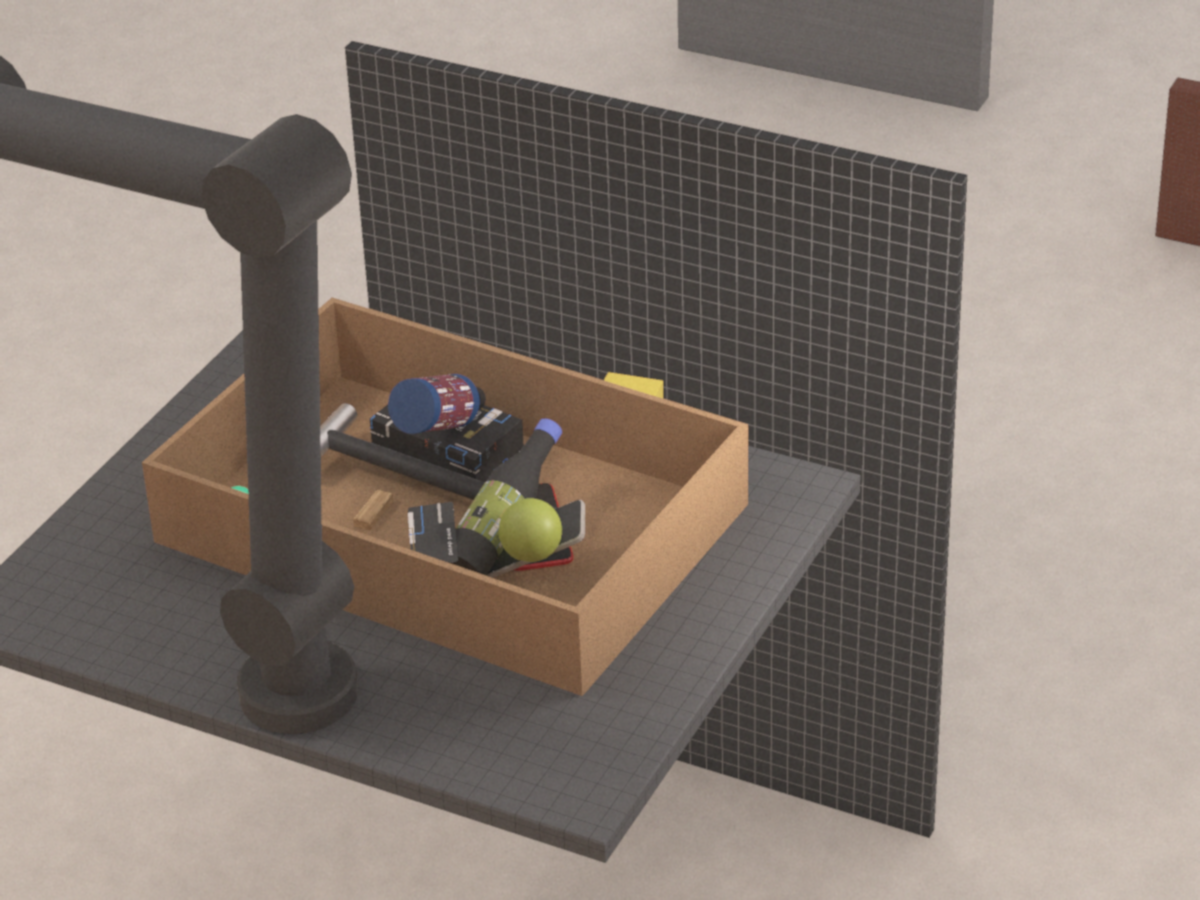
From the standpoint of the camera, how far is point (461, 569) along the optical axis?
3.296 meters

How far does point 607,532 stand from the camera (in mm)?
3532

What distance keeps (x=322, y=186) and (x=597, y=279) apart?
1.198 metres

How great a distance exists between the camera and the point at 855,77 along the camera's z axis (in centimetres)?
613.7

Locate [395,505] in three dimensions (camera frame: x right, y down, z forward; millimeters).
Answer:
(-250, 68, 3588)

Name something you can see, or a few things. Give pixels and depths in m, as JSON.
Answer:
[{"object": "card", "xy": [433, 531], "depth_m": 3.432}, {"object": "block", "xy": [373, 510], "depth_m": 3.558}]

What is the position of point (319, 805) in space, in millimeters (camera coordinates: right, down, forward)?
(-424, 538, 4438)

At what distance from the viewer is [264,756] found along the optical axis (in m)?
4.530

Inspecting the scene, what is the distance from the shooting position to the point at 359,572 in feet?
11.093

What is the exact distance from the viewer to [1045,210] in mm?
5737

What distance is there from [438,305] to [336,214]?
65.34 inches

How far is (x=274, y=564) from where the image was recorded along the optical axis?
3.146 m

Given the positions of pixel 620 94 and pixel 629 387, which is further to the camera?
pixel 620 94

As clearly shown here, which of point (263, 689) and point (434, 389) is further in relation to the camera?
point (434, 389)

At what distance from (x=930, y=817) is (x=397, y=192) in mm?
1203

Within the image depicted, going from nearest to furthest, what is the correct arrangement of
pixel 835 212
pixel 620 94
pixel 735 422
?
pixel 735 422 < pixel 835 212 < pixel 620 94

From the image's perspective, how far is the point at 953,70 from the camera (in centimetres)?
602.0

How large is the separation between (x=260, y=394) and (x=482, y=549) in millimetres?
498
